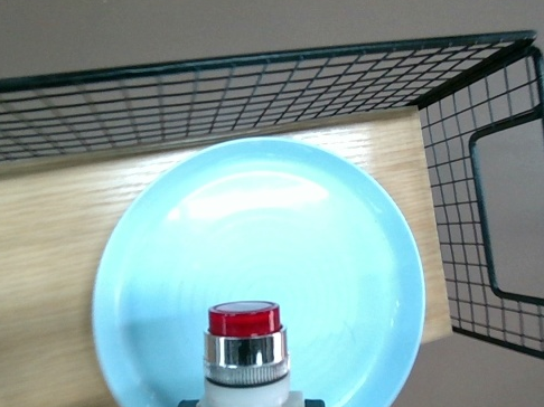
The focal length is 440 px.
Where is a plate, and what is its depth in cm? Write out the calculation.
Position in the image: (285, 245)
Opposite edges: (94, 288), (424, 290)
Size in the image = √((424 − 94)² + (290 − 288)²) = 330 px
Physical size ≈ 18.1 cm
Distance from the camera = focal length × physical size ÷ size in the image = 440 × 18.1 ÷ 330 = 24.1 cm
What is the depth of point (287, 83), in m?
0.19
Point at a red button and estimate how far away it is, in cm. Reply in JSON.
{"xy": [244, 375], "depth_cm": 13.3}
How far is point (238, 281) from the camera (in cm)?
24.1
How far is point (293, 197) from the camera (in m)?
0.24
